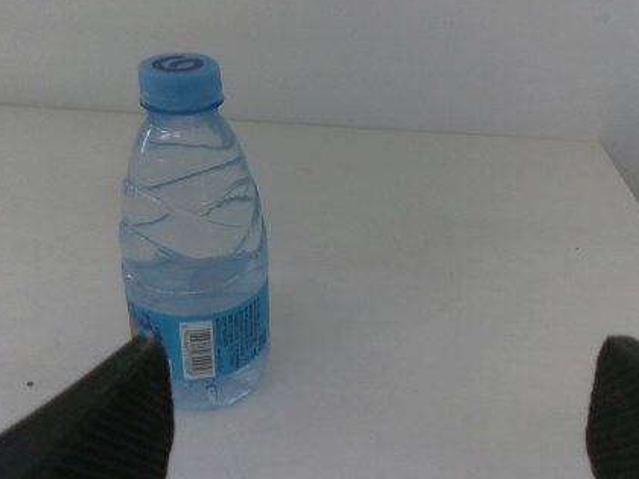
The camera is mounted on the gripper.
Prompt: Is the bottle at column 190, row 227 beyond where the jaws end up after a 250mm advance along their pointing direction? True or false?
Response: false

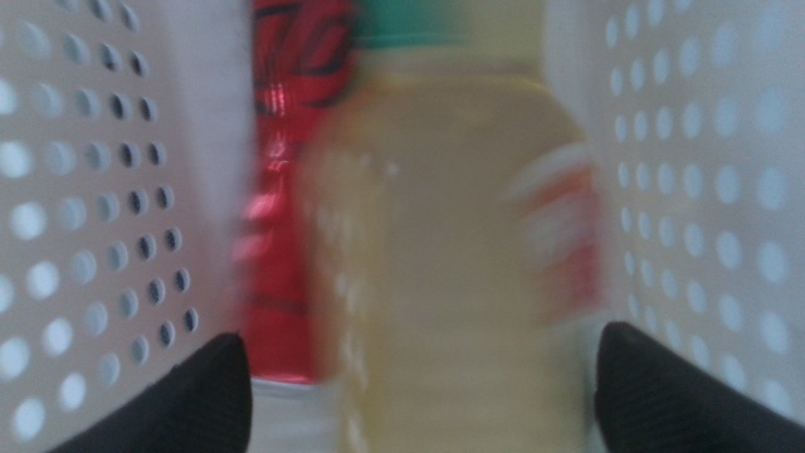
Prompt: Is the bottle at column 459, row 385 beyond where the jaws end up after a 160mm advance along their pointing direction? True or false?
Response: false

